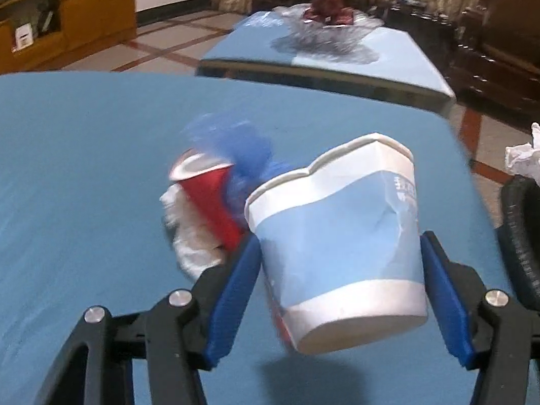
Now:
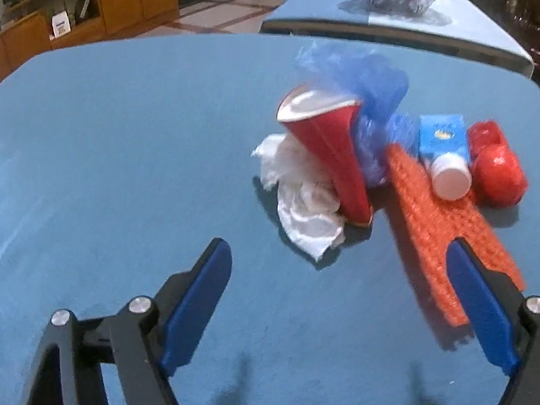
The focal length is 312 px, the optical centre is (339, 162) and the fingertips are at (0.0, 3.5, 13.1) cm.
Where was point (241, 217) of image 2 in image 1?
[153, 245]
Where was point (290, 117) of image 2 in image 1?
[178, 177]
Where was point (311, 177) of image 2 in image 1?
[196, 221]
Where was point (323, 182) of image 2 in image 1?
[205, 225]
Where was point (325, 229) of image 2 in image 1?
[205, 261]
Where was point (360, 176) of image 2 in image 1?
[231, 222]
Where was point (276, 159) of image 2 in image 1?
[174, 205]
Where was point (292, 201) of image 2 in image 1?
[184, 238]
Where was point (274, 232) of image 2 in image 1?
[173, 260]
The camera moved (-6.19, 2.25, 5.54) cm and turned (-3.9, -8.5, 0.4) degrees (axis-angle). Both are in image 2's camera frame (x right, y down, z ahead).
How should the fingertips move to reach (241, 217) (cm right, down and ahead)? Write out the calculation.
In image 1: (153, 245)
Lens distortion: too large to triangulate
Depth ≈ 20.9 cm
Right of the camera ≈ -6.9 cm
Down from the camera ≈ 3.8 cm
Offset = (right, down, depth) − fingertips = (-6.9, 3.8, 20.9) − (0.0, 3.5, 13.1) = (-6.9, 0.3, 7.8) cm
Is that point where the fingertips would close? no
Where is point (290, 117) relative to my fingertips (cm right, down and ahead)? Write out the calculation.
In image 1: (178, 177)
Lens distortion: too large to triangulate
Depth ≈ 18.4 cm
Right of the camera = (x − centre x) × depth ÷ focal length = (290 − 339) × 18.4 ÷ 312 = -2.9 cm
Down from the camera = (y − centre y) × depth ÷ focal length = (117 − 162) × 18.4 ÷ 312 = -2.7 cm
Offset = (right, down, depth) − fingertips = (-2.9, -2.7, 18.4) − (0.0, 3.5, 13.1) = (-2.9, -6.2, 5.3) cm
Is that point where the fingertips would close? no
